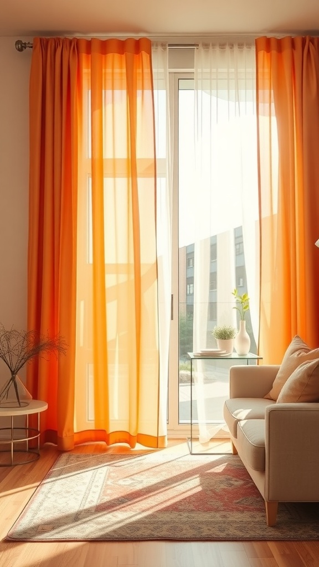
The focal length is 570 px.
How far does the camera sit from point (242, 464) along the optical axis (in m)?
3.79

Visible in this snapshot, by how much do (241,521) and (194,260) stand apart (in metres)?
2.09

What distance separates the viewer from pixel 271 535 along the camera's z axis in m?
2.64

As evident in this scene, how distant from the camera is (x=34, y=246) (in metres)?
4.19

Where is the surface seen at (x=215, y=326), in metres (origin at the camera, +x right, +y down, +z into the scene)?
(0.43, 0.33, 4.39)

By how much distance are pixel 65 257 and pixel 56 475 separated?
1.52 metres

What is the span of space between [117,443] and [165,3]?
317 centimetres

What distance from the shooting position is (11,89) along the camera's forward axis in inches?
174

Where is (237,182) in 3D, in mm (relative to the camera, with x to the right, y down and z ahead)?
(598, -776, 4383)

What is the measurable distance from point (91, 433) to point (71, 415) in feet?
0.83

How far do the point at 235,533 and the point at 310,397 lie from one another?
0.74 meters

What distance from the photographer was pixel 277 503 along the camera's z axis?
2.74m

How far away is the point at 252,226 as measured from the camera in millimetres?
4328

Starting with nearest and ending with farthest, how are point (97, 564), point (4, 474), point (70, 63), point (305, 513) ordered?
point (97, 564) → point (305, 513) → point (4, 474) → point (70, 63)

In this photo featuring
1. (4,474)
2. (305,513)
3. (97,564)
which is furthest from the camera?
(4,474)

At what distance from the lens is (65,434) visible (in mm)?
4121

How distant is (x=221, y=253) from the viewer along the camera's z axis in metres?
4.37

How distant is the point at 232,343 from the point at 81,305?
1167 millimetres

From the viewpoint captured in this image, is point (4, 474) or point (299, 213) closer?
point (4, 474)

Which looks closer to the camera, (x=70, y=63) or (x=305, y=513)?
(x=305, y=513)

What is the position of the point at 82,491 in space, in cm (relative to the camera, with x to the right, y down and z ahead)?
(-44, 118, 325)

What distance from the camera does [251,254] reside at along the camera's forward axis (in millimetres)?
4332

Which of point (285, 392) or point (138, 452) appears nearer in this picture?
point (285, 392)
